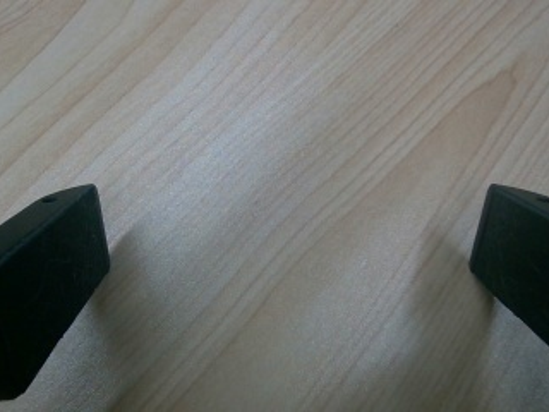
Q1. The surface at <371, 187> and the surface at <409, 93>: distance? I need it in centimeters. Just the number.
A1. 3.7

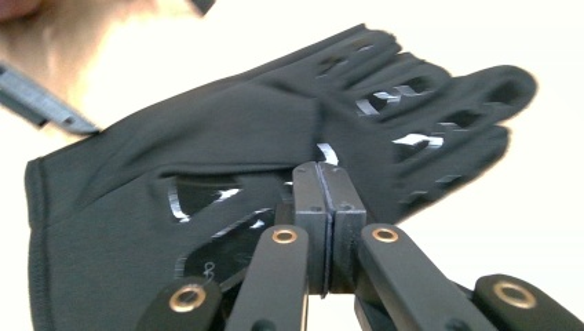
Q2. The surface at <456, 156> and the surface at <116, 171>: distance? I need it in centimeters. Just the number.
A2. 14.0

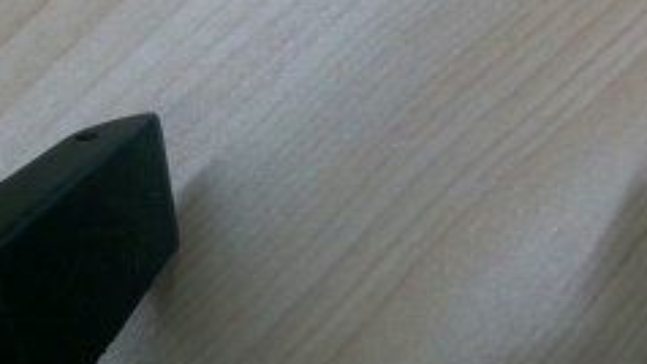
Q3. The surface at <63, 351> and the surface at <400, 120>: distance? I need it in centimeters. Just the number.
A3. 6.1

